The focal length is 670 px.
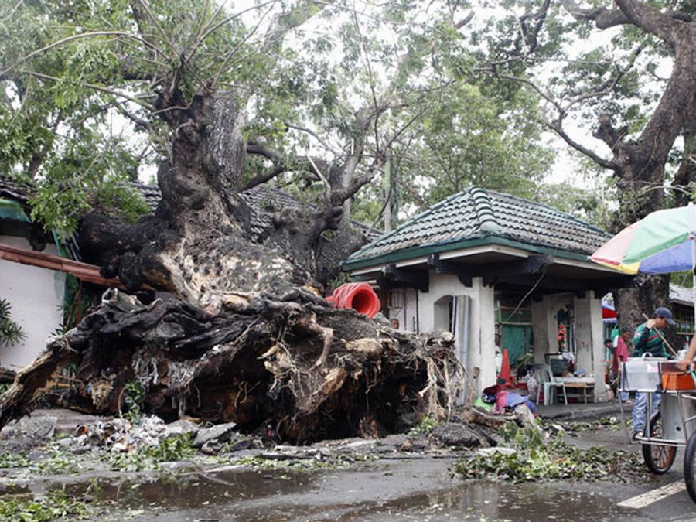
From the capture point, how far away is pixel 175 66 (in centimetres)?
1173

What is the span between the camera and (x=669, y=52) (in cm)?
1822

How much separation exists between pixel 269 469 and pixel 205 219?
6.73 meters

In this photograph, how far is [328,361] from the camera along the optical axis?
876 cm

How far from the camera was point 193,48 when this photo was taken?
1112 cm

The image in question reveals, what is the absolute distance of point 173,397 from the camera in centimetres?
894

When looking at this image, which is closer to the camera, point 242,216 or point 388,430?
point 388,430

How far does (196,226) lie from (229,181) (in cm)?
299

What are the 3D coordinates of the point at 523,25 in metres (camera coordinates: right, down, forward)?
(4.82, -6.46, 18.30)

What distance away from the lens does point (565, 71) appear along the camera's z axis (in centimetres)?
1872

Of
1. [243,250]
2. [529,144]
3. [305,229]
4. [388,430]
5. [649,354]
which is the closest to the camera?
[649,354]

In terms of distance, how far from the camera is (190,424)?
28.0 feet

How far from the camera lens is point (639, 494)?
5358mm

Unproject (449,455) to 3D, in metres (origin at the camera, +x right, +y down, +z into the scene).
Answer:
(1.14, 2.18, 7.53)

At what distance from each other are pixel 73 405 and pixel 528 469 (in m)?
6.29

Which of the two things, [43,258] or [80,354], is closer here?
[80,354]

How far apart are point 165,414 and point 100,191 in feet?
24.3

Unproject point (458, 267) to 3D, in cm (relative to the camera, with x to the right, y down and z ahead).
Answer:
(189, 11, 1142)

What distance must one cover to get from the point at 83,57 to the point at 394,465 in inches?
291

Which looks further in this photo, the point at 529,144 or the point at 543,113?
the point at 529,144

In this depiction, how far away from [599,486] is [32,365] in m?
6.94

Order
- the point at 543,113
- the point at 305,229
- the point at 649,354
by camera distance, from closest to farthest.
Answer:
1. the point at 649,354
2. the point at 305,229
3. the point at 543,113

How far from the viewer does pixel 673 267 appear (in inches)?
314
